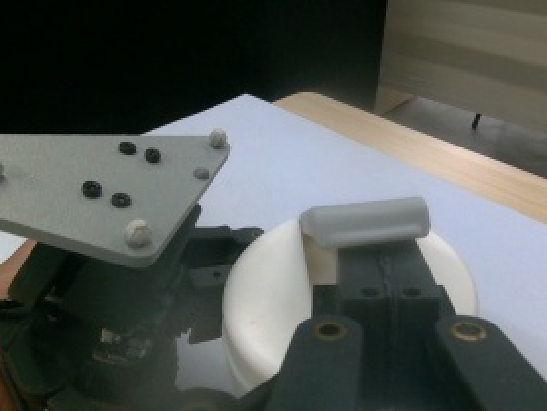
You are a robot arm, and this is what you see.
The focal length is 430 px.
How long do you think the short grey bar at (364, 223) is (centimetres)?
2.8 centimetres
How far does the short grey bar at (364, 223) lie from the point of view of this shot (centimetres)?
9.7 centimetres
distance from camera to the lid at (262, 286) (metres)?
0.130 metres
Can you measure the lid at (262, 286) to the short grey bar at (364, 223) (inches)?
1.9 inches
